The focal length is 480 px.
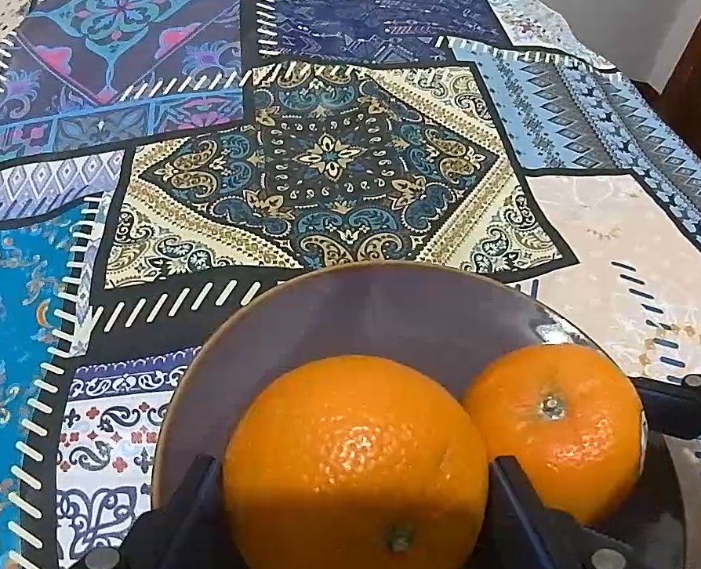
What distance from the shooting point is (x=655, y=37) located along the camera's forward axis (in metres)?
1.581

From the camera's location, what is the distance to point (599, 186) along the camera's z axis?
0.283 metres

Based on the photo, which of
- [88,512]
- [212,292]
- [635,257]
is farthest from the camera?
[635,257]

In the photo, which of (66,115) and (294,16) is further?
(294,16)

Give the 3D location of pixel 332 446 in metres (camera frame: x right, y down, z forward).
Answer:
(-0.004, 0.033, 0.095)

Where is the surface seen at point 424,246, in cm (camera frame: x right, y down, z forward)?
(3.6, -1.9, 23.5)

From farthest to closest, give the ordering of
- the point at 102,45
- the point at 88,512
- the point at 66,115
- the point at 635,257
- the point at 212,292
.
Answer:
the point at 102,45 > the point at 66,115 > the point at 635,257 > the point at 212,292 > the point at 88,512

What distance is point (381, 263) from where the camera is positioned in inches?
8.02

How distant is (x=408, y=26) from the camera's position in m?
0.339

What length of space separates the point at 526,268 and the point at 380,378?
0.161 meters

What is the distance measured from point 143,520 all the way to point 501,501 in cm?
7.7

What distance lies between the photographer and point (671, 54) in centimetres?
160.5

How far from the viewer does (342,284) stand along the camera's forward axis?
195 mm

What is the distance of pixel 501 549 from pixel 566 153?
0.283 meters

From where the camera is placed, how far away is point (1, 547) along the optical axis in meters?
0.110

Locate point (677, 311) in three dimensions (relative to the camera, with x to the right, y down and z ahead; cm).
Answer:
(17.3, 0.9, 21.2)

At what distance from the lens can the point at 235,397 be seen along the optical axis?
0.494ft

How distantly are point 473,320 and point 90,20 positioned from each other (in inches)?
13.71

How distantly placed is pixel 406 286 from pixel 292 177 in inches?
3.93

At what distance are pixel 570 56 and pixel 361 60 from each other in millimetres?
198

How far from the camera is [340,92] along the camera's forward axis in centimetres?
29.4

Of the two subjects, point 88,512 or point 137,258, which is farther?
point 137,258

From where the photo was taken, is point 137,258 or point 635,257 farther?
point 635,257
